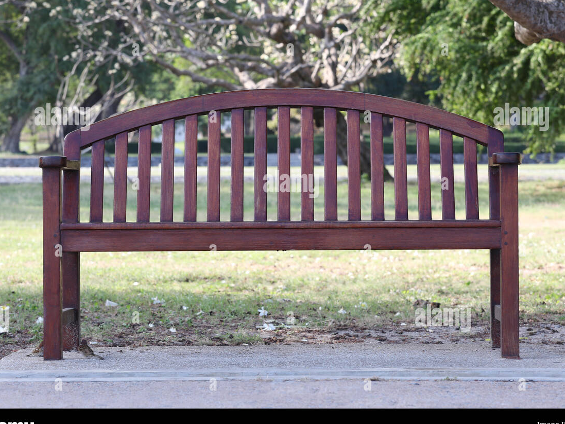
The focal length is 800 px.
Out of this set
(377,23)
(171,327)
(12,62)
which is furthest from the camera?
(12,62)

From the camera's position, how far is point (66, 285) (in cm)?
406

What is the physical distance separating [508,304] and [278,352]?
1176 millimetres

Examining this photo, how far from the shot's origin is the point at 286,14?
17074 millimetres

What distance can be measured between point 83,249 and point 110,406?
3.38ft

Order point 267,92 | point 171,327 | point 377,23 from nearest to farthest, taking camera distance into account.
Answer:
1. point 267,92
2. point 171,327
3. point 377,23

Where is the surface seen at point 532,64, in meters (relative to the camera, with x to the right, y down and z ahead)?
(4.59, -2.70, 14.63)

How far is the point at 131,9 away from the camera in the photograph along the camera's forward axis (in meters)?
18.0

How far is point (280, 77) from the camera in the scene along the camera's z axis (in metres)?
17.7

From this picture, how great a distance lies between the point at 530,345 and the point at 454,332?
1.87 ft

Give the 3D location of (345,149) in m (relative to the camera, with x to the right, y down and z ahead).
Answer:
(1.54, -1.53, 19.65)

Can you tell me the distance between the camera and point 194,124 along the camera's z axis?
13.4 ft

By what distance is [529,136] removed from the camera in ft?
56.1

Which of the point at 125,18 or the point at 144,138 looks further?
the point at 125,18

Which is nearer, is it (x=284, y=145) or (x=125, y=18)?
(x=284, y=145)

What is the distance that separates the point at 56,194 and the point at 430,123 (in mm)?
1840

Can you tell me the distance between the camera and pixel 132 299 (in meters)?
5.98

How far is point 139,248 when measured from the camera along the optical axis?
381 centimetres

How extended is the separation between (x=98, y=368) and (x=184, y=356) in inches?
19.1

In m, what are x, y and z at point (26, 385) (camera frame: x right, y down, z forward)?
(-1.06, 0.71, 3.31)

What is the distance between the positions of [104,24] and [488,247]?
88.6 ft

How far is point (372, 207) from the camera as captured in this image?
13.2 feet

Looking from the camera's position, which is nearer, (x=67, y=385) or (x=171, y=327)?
(x=67, y=385)
